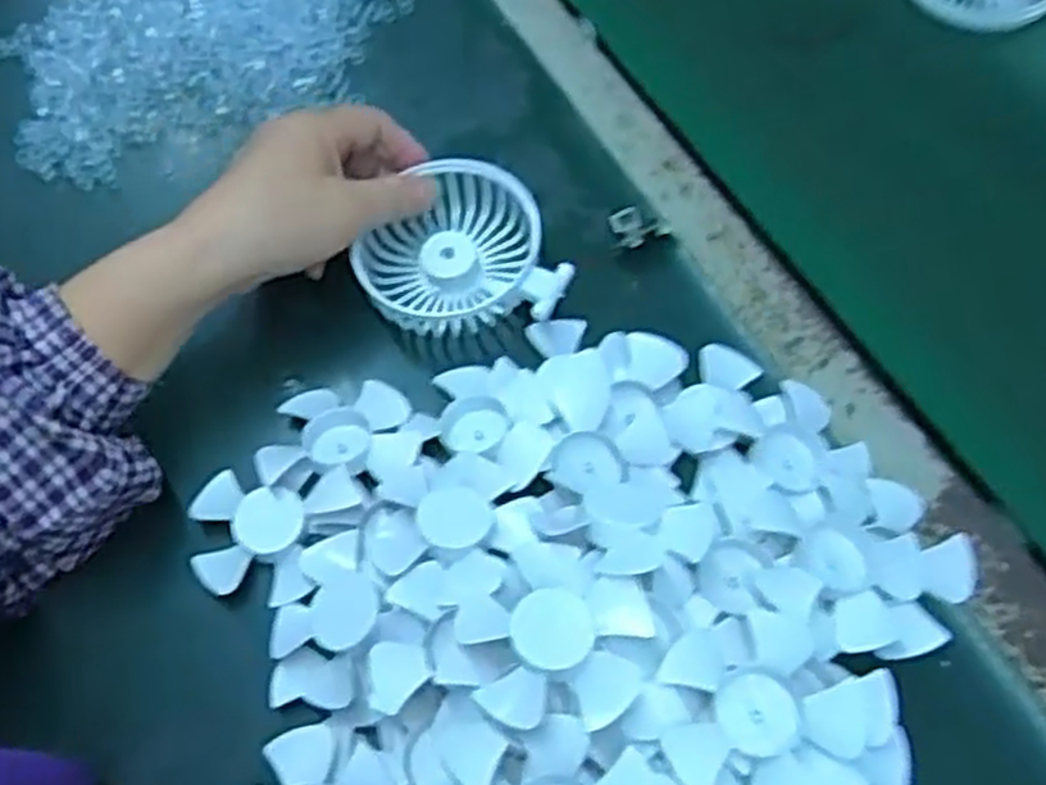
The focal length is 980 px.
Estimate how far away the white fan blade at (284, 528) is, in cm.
42.4
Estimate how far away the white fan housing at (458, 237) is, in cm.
47.7
